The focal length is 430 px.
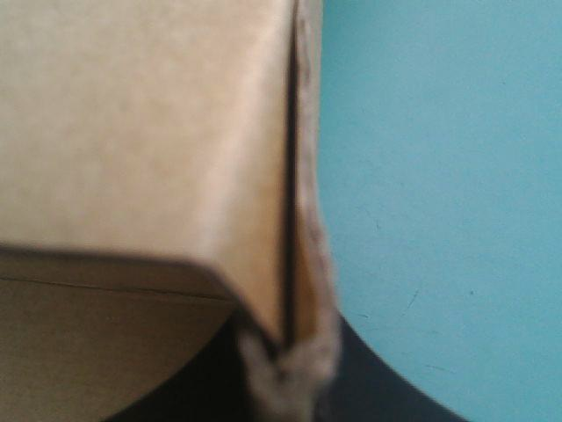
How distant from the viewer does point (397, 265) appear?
30.9 cm

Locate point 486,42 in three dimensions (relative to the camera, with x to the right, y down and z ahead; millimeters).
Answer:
(170, -122, 361)

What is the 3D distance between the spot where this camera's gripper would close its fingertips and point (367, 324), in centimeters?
19.4

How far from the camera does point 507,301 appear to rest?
29.5cm

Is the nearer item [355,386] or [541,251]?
[355,386]

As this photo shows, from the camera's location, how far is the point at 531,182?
0.320 meters

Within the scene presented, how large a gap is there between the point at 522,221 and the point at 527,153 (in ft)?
0.178

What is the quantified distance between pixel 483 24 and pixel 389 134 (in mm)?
129

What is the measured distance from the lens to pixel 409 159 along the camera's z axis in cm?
33.5

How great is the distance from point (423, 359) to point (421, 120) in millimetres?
177

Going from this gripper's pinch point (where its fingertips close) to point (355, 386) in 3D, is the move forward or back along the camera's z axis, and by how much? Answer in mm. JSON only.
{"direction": "back", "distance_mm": 53}

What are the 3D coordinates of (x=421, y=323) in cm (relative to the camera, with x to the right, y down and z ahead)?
(9.6, 8.9, 29.5)

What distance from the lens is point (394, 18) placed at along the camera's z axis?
37.8 centimetres

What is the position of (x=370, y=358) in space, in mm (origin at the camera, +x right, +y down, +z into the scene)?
(16, 30, 78)

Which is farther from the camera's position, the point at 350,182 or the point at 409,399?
the point at 350,182

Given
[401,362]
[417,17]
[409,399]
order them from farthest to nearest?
[417,17], [401,362], [409,399]

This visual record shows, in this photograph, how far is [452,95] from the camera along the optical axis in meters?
0.348

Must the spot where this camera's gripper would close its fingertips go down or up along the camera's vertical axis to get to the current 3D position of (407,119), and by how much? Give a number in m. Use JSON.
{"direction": "up", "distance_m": 0.089}

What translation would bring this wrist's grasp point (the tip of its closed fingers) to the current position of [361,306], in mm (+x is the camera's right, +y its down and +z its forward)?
(55, 48, 180)

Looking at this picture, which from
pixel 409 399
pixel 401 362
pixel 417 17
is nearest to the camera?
pixel 409 399

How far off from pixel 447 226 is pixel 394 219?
1.46 inches

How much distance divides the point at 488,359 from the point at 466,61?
228 mm

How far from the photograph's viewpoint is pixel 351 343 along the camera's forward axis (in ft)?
0.296

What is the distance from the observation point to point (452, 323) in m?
0.293

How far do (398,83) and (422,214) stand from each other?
112 millimetres

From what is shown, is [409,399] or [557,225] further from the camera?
[557,225]

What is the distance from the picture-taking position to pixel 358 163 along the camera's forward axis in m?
0.337
